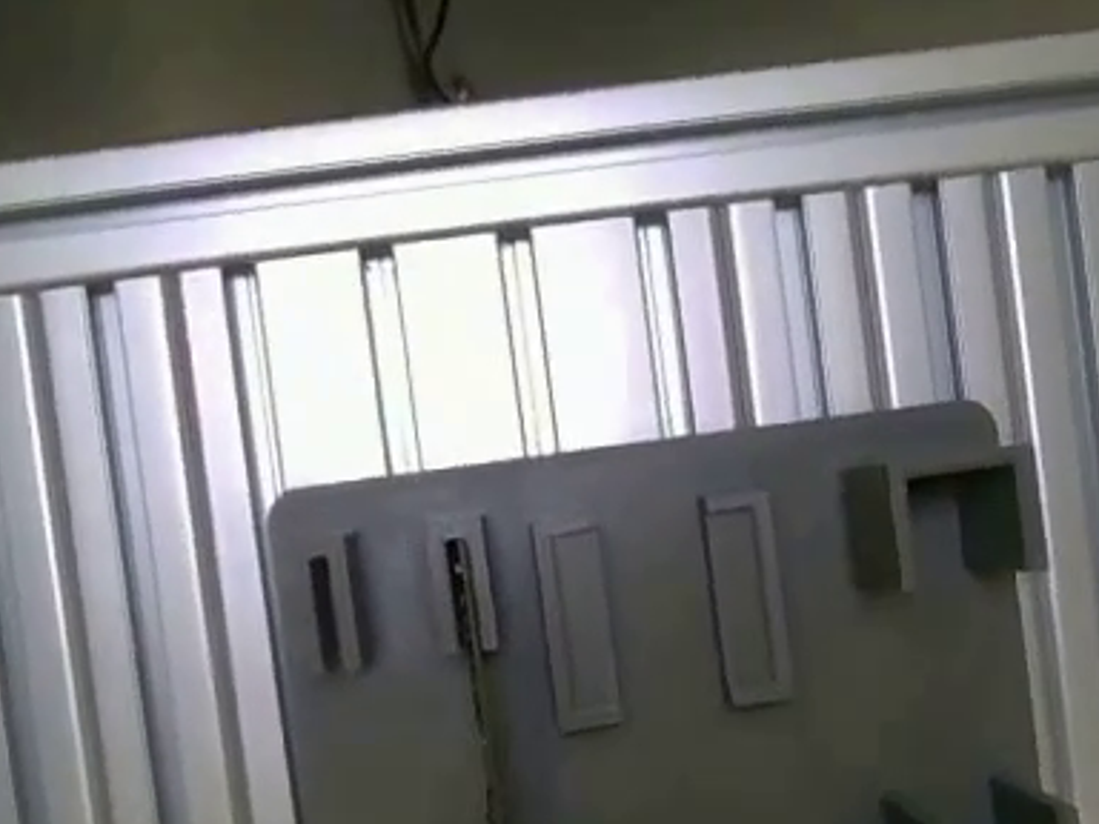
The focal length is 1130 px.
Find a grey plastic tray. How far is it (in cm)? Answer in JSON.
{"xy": [756, 665], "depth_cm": 31.0}
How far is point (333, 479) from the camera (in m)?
0.32
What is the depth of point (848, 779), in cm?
31.7
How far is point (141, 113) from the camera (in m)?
1.18
